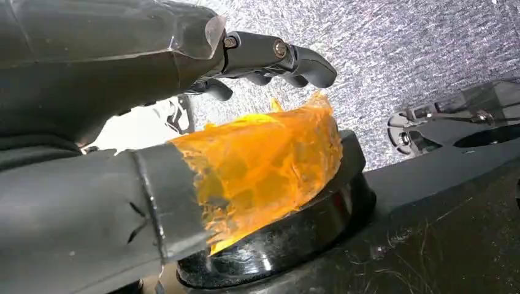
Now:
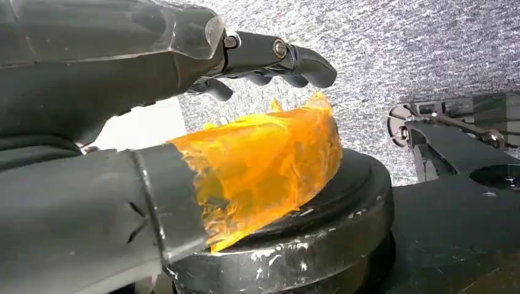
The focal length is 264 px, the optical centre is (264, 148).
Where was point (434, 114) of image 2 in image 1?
[429, 115]
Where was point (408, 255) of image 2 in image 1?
[387, 201]
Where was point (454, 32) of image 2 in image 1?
[428, 39]
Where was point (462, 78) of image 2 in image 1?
[447, 78]
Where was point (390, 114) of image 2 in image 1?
[388, 125]
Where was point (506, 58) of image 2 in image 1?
[482, 51]
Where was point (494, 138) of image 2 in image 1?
[483, 117]
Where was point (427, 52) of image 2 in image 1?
[409, 61]
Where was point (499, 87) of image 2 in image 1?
[484, 78]
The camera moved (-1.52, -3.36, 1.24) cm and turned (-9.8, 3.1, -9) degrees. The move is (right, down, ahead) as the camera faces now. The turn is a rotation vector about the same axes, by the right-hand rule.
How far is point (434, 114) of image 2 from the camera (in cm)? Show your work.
In image 1: (429, 115)
Lens distortion: small
Without the rotation = (429, 115) rotated by (9.8, -3.1, 9) degrees = (421, 95)
Disparity in y = 95 - 114 = -19 px
Pixels from centre = 95 - 148 = -53 px
Depth = (focal length · move down - pixels from centre · move ahead) / disparity = (264 · (-3.36) - (-53) · 1.24) / (-19) = (-887.04 - (-65.72)) / (-19) = -821.32 / (-19) = 43.2 cm
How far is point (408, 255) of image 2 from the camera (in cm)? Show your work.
In image 1: (387, 201)
Lens distortion: small
Without the rotation = (387, 201) rotated by (9.8, -3.1, 9) degrees = (361, 171)
Disparity in y = 171 - 255 = -84 px
Pixels from centre = 171 - 148 = 23 px
Depth = (focal length · move down - pixels from centre · move ahead) / disparity = (264 · (-3.36) - 23 · 1.24) / (-84) = (-887.04 - 28.52) / (-84) = -915.56 / (-84) = 10.9 cm
